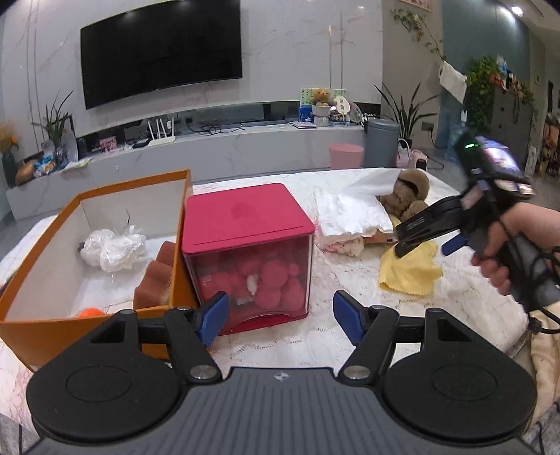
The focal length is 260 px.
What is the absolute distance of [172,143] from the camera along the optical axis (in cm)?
158.6

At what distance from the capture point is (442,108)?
2.080m

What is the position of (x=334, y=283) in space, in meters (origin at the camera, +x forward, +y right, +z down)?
(0.345, 0.073, 0.066)

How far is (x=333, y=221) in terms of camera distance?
0.369 meters

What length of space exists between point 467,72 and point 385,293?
295.9 centimetres

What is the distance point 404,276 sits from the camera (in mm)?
330

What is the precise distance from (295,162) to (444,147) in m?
1.789

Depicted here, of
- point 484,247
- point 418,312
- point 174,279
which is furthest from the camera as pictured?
point 418,312

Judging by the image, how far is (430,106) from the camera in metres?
2.055

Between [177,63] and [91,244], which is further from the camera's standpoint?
[177,63]

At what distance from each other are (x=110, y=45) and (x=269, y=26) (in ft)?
3.831

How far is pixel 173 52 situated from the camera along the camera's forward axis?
4.446ft

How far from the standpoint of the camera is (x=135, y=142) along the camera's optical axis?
166.4 centimetres

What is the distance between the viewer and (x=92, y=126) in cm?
153.3

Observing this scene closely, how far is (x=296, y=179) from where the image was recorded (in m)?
0.647

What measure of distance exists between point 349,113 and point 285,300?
6.580ft

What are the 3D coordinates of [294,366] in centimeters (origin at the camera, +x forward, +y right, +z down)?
(24.9, 1.4, 13.7)

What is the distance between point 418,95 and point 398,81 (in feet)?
0.927

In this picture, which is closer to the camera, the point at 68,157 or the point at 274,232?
the point at 274,232

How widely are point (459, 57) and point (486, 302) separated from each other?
9.579ft

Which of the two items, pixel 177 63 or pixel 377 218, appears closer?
pixel 377 218

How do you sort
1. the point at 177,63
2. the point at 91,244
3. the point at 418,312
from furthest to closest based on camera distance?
the point at 177,63, the point at 91,244, the point at 418,312

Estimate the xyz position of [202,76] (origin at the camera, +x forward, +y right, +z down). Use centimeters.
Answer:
(150.8, -53.7, -109.2)
